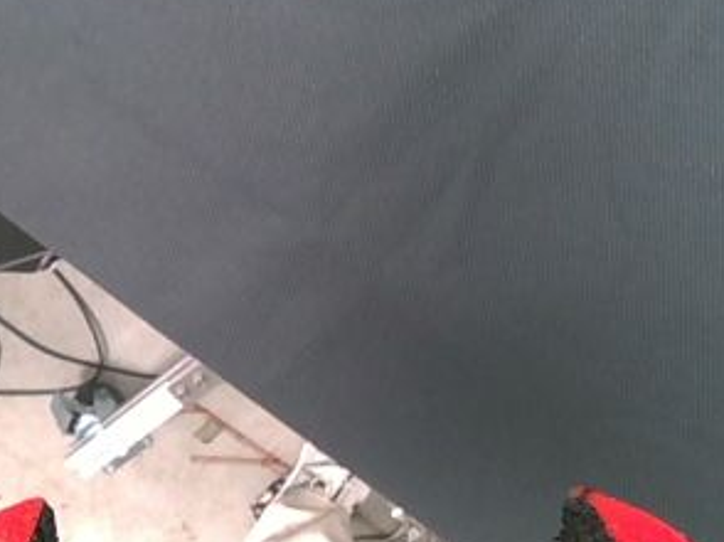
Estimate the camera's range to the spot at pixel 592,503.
9.1cm.

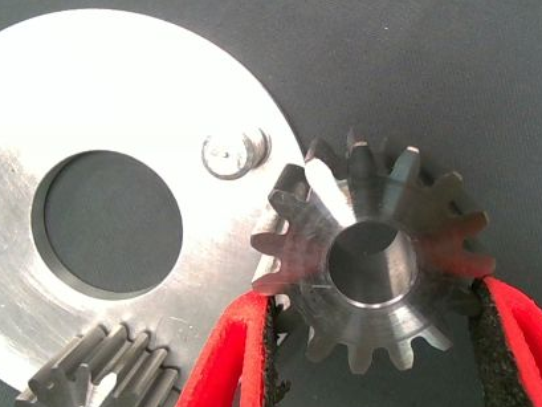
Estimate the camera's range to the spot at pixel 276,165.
16.0cm.

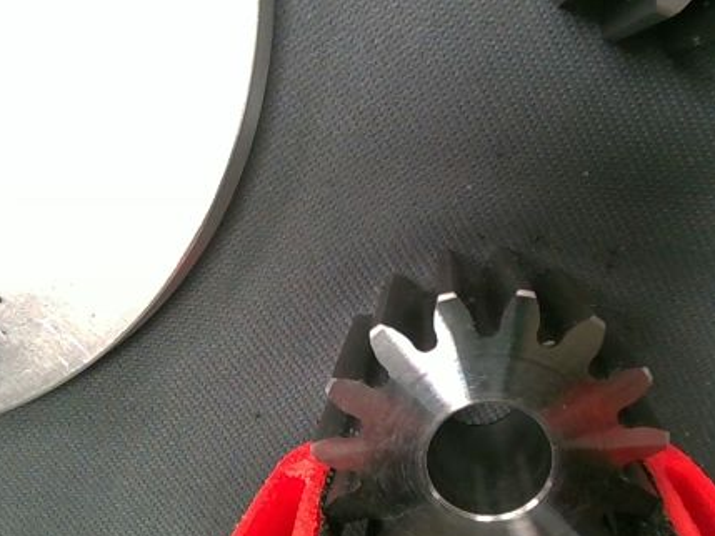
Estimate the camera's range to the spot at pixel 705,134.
8.6cm.

